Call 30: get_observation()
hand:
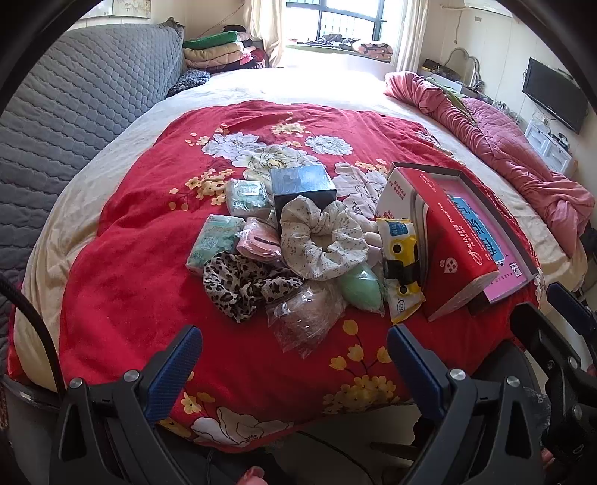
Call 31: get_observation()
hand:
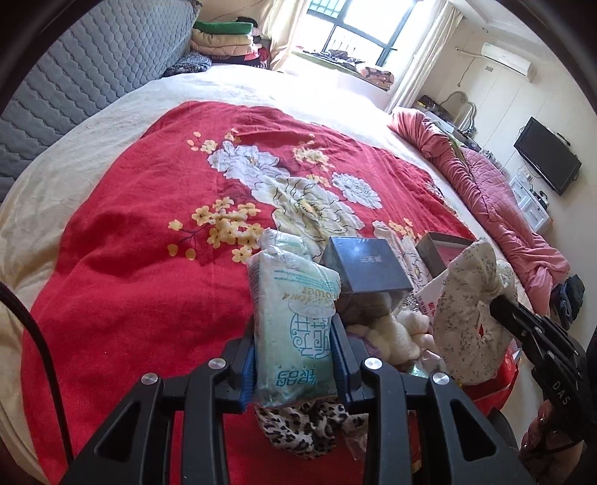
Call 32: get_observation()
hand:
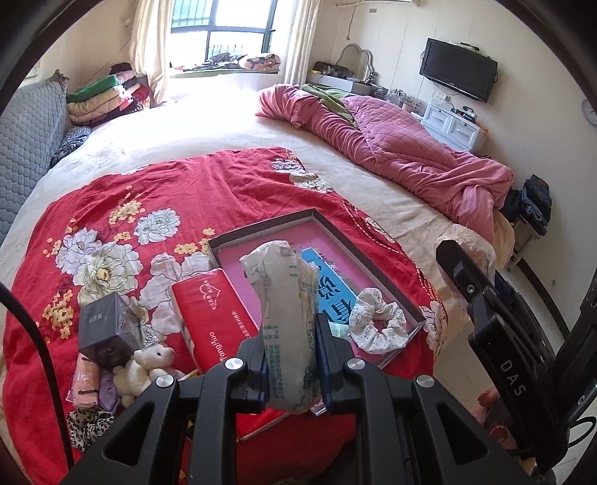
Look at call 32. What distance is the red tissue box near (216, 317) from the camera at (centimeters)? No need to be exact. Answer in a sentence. Relative to the camera, the red tissue box near (216, 317) sits at a depth of 22 cm.
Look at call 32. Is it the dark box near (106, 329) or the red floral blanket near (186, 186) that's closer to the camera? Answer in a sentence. In the depth comparison of the dark box near (106, 329) and the red floral blanket near (186, 186), the closer one is the dark box.
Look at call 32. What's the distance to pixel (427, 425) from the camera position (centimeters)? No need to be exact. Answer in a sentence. From the lens, pixel (427, 425) is about 5 cm away.
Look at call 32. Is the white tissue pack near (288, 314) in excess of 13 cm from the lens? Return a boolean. False
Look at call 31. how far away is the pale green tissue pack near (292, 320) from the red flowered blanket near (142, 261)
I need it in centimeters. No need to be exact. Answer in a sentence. Between the red flowered blanket near (142, 261) and the pale green tissue pack near (292, 320), the distance is 19 cm.
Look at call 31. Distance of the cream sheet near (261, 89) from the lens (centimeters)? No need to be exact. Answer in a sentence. The cream sheet near (261, 89) is at a depth of 74 cm.
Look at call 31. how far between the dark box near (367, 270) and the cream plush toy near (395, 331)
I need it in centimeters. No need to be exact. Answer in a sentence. Between the dark box near (367, 270) and the cream plush toy near (395, 331), the distance is 7 cm.
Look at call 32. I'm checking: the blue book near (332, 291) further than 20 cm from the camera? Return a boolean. True
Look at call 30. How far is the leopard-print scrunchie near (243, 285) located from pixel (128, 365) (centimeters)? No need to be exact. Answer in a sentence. Measured in 3D, the distance from the leopard-print scrunchie near (243, 285) to pixel (128, 365) is 15 cm.
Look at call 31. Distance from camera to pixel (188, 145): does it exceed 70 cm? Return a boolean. False
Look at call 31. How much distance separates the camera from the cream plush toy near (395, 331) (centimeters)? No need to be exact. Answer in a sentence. The cream plush toy near (395, 331) has a depth from the camera of 21 cm.
